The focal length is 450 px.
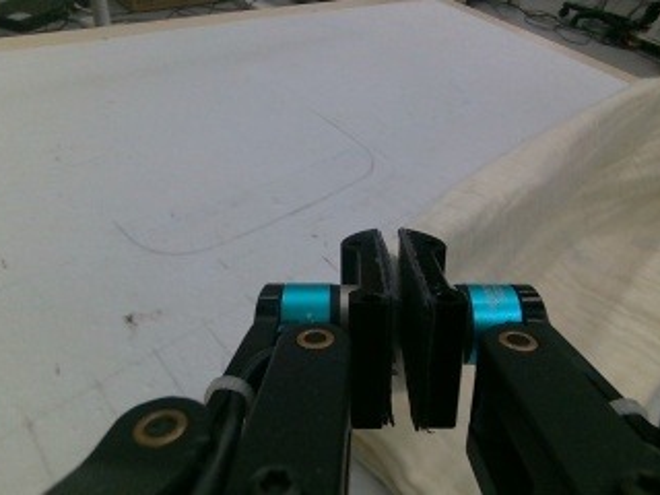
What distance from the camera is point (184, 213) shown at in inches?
8.23

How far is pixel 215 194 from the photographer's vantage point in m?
0.22

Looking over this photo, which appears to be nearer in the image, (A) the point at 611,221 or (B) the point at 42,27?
(A) the point at 611,221

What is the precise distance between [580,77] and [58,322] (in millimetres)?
463

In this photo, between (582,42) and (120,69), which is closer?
(120,69)

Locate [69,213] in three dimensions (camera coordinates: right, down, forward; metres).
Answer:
(-0.114, -0.015, 0.200)

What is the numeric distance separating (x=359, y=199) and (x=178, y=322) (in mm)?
112

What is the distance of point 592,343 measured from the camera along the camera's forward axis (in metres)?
0.18

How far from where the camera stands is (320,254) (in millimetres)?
202

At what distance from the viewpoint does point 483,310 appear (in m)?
0.08

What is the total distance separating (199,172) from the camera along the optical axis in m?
0.23

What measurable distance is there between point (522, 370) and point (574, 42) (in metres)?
3.20

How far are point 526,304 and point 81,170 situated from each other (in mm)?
217

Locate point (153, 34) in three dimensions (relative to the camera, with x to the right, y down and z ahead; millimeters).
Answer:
(-137, -166, 350)

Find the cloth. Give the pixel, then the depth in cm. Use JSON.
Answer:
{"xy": [586, 238], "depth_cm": 22.7}

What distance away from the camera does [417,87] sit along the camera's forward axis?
1.138 feet

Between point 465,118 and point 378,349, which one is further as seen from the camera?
point 465,118

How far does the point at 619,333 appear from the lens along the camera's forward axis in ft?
0.62
